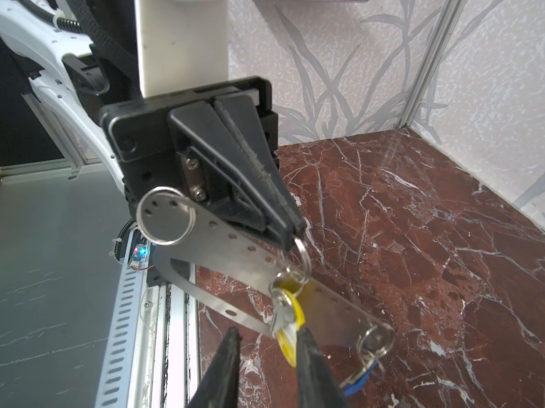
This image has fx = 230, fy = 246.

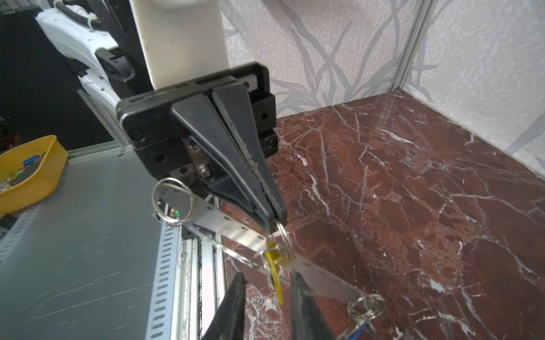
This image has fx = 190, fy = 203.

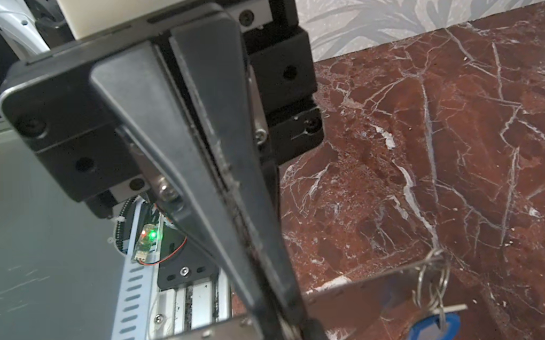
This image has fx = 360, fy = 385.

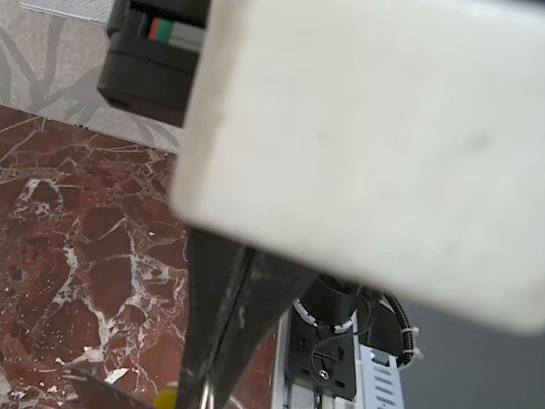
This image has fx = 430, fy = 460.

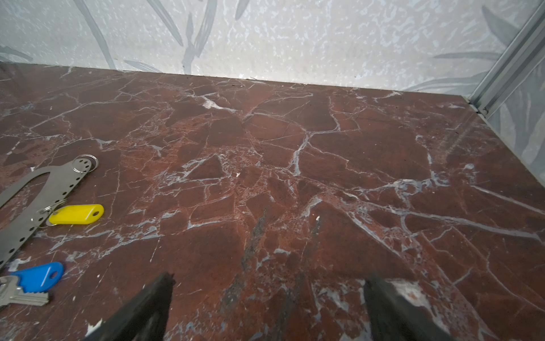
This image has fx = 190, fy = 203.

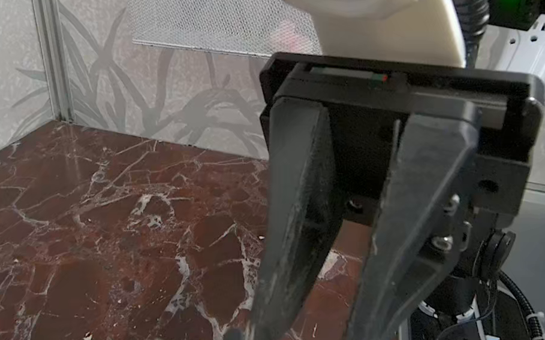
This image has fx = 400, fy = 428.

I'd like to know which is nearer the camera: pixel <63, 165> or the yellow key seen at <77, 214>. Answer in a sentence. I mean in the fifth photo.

Of pixel <63, 165> and the yellow key seen at <77, 214>, the one in front from the camera's view is the yellow key seen at <77, 214>.

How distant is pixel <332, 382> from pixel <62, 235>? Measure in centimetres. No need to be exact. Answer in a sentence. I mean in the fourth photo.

The segment joining pixel <62, 235> and pixel <332, 382> has a length of 36 cm.

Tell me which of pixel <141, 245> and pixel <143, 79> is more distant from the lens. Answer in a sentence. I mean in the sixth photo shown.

Between pixel <141, 245> and pixel <143, 79>, the more distant from the lens is pixel <143, 79>.

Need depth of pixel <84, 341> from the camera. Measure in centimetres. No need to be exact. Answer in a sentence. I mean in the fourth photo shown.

The camera is separated from pixel <84, 341> by 43 cm.

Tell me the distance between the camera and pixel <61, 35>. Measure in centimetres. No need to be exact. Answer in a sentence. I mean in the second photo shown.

From where the picture was taken, pixel <61, 35> is about 27 cm away.

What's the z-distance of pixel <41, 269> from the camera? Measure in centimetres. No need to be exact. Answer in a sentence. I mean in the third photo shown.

From where the picture was taken, pixel <41, 269> is about 50 cm away.

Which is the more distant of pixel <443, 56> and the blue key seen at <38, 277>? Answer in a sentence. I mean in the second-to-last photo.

When pixel <443, 56> and the blue key seen at <38, 277> are compared by camera distance, the farther is pixel <443, 56>.

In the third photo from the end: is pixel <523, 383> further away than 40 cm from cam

Yes.

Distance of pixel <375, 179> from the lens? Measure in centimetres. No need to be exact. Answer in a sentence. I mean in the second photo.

The camera is separated from pixel <375, 179> by 46 cm.

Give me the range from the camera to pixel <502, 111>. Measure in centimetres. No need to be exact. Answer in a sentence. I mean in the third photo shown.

Seen from the camera, pixel <502, 111> lies at a depth of 49 cm.

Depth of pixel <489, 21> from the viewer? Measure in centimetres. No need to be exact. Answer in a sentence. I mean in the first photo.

In camera coordinates, pixel <489, 21> has a depth of 56 cm.

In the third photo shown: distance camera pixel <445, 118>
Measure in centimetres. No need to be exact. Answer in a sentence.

From the look of it, pixel <445, 118> is 50 cm from the camera.

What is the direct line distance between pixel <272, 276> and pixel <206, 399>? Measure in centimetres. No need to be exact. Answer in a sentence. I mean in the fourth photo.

A straight line from pixel <272, 276> to pixel <206, 399> would be 4 cm long.

